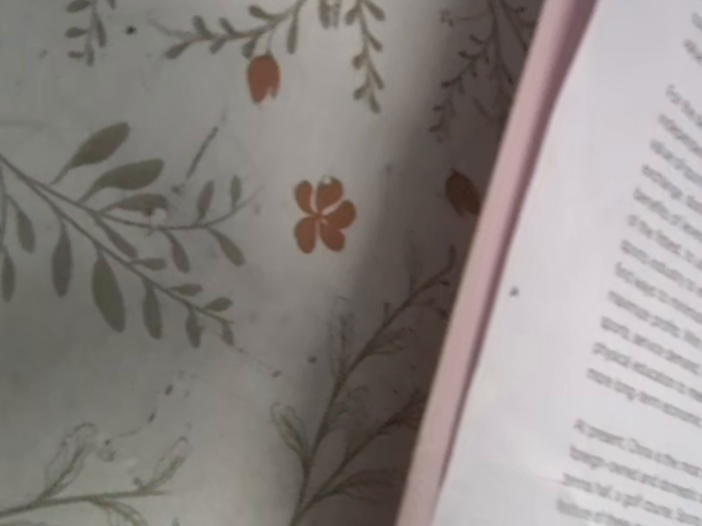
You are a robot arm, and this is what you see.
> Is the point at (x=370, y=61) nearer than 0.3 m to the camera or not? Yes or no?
yes
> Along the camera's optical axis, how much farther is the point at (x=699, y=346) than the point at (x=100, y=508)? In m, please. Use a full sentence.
From the camera, the point at (x=699, y=346) is more distant than the point at (x=100, y=508) by 0.051 m.
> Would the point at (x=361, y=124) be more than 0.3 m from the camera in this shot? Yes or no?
no
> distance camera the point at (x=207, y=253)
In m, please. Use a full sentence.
From the viewpoint of this photo, the point at (x=207, y=253) is 0.141 m away.
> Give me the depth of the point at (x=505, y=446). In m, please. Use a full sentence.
The estimated depth of the point at (x=505, y=446) from the camera is 0.149 m.
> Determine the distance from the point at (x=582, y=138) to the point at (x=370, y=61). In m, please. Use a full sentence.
The vector from the point at (x=582, y=138) to the point at (x=370, y=61) has a length of 0.050 m.
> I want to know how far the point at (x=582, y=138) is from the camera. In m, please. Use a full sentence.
In this image, the depth of the point at (x=582, y=138) is roughly 0.154 m.
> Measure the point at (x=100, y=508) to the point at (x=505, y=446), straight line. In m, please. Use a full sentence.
The real-world distance between the point at (x=100, y=508) and the point at (x=505, y=446) is approximately 0.087 m.
